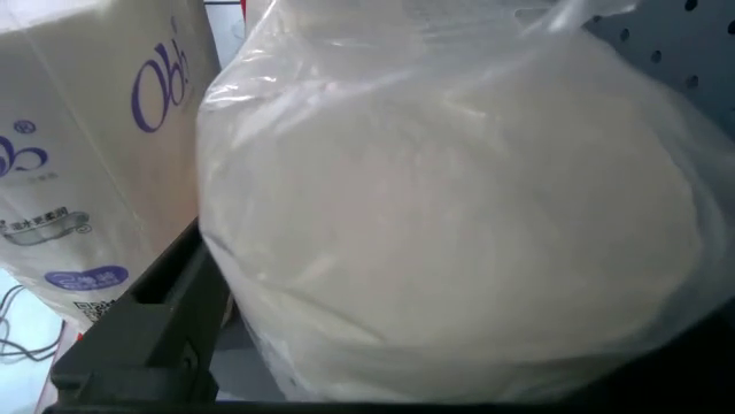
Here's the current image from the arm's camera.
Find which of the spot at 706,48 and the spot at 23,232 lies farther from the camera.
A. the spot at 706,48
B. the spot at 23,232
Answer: A.
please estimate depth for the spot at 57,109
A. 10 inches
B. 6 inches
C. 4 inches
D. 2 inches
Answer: C.
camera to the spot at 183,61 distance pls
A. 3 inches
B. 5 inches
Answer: B.
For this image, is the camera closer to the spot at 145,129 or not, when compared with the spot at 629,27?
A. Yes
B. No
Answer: A.
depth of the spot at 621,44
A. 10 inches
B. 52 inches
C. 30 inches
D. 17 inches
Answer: A.
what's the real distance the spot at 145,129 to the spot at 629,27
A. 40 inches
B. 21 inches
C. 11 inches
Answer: C.
